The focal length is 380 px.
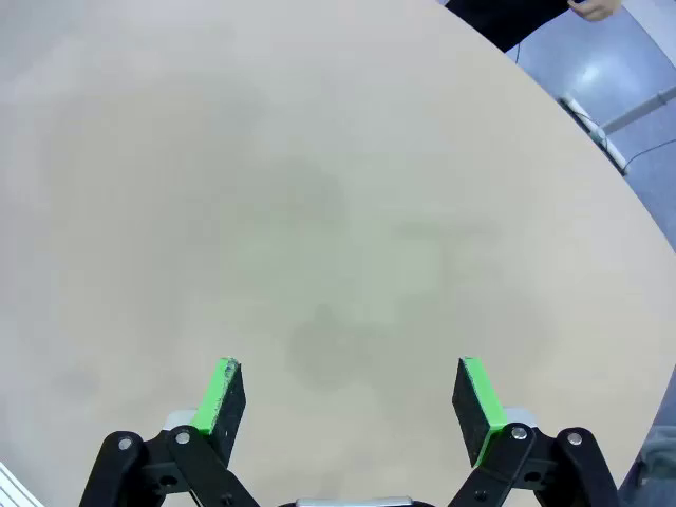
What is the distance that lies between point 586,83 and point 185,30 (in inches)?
75.66

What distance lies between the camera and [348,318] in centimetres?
26.3

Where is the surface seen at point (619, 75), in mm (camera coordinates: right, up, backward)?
(1554, 1025, -1536)

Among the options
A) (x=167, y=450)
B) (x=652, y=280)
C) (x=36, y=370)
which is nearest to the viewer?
(x=167, y=450)

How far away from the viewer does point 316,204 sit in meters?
0.269

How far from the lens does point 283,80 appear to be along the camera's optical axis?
0.276 metres

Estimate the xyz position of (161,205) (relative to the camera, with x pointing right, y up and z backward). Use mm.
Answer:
(-126, 39, -250)

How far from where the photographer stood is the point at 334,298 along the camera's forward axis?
0.863 feet

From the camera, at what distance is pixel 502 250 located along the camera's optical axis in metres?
0.291

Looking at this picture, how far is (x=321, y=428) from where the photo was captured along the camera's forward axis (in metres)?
0.251

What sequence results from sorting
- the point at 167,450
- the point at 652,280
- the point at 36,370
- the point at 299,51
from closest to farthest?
the point at 167,450, the point at 36,370, the point at 299,51, the point at 652,280

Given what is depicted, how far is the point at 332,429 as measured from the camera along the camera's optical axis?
0.252 meters

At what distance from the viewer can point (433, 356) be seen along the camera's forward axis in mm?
270

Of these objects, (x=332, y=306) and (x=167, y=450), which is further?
(x=332, y=306)

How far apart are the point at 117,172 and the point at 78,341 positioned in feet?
0.418

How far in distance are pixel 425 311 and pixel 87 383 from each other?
0.255 meters

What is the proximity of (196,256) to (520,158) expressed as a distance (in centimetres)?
27.7

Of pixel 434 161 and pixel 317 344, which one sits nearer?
pixel 317 344

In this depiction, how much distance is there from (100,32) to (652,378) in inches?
26.12

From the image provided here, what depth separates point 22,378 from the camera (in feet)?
0.701

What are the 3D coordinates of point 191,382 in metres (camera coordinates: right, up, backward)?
(-0.101, -0.084, -0.240)

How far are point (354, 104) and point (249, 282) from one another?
15.8 cm

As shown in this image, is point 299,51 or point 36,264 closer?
point 36,264
